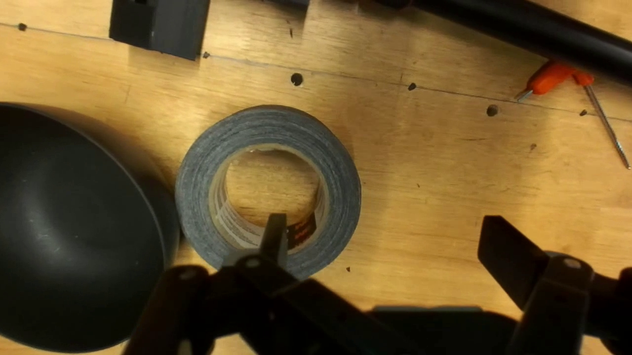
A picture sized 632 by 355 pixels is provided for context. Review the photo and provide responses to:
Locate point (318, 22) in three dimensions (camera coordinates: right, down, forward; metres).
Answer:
(0.001, -0.116, 0.268)

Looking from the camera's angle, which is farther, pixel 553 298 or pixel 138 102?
pixel 138 102

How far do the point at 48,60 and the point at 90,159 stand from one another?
7.6cm

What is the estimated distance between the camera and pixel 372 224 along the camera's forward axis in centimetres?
31.2

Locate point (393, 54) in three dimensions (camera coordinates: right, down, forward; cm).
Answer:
(5.8, -9.6, 27.8)

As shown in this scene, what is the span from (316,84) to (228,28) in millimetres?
76

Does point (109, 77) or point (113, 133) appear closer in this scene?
point (113, 133)

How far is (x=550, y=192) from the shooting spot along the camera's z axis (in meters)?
0.32

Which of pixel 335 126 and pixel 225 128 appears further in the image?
pixel 335 126

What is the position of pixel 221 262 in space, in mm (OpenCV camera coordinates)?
(-68, 59, 259)

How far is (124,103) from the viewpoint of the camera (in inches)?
10.81

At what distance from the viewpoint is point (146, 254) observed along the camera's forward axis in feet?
0.97

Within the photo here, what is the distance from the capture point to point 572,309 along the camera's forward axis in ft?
0.29

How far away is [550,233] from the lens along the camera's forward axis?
0.33 m

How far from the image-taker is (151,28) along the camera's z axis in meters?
0.21

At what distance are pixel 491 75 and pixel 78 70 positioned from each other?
0.31 m

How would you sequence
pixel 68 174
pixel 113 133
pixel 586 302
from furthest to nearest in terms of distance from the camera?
pixel 68 174 > pixel 113 133 > pixel 586 302

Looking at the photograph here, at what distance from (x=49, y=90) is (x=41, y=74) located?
12mm

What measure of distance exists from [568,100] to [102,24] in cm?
36.3

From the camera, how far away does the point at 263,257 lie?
0.12 metres

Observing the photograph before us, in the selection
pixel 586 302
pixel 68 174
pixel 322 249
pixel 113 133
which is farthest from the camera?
pixel 68 174

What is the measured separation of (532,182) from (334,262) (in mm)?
185

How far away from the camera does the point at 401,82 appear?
28.3 cm
